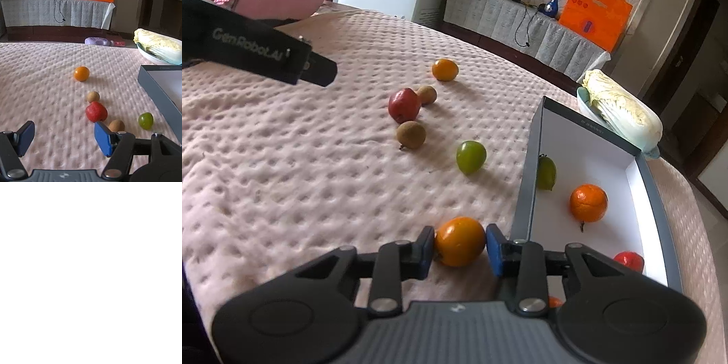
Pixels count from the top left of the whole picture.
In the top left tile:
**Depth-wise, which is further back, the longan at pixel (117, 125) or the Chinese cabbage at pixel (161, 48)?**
Chinese cabbage

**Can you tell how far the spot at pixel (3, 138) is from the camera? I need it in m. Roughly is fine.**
0.09

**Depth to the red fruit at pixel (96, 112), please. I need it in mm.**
260

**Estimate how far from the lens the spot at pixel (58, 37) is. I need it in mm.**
1721

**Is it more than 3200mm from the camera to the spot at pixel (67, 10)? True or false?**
False.

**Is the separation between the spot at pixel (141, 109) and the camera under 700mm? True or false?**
True.

